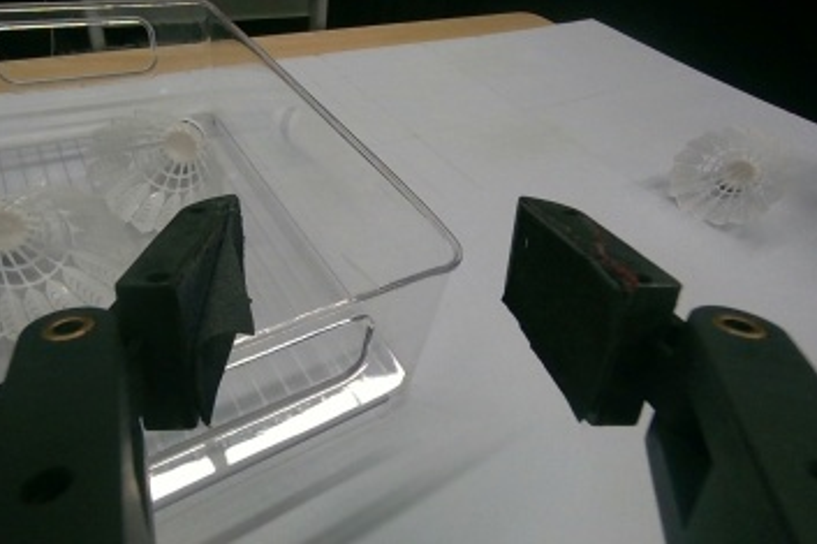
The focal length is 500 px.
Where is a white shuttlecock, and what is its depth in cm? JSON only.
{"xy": [727, 172], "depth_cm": 34.8}
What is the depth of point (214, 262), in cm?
9.2
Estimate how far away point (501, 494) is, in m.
0.187
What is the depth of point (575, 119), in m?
0.431
